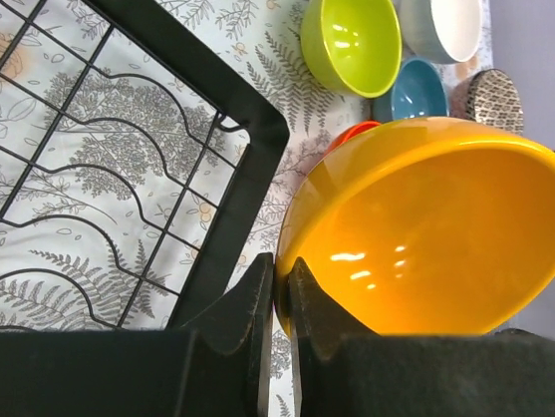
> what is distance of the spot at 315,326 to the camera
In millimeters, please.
80 mm
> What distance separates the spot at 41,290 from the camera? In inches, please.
9.9 in
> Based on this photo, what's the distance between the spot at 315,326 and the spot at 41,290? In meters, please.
0.235 m
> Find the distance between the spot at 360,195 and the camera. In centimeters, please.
17.2 cm
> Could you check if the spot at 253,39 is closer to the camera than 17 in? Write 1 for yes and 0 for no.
1
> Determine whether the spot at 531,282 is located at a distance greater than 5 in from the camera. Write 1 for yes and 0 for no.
1
